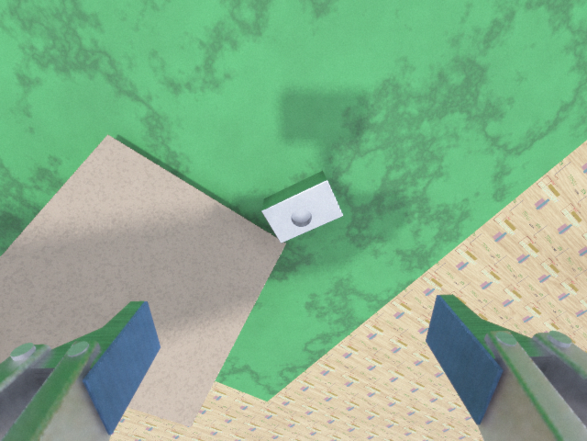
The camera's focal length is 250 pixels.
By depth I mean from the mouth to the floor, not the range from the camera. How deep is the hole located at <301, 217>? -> 0.8 centimeters
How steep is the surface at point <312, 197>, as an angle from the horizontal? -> 0 degrees
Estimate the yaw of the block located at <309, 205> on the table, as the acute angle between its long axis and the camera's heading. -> 67 degrees
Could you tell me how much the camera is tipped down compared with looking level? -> 63 degrees
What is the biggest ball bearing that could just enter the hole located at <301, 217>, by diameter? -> 1.8 centimeters
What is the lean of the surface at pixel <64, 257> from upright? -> 51 degrees
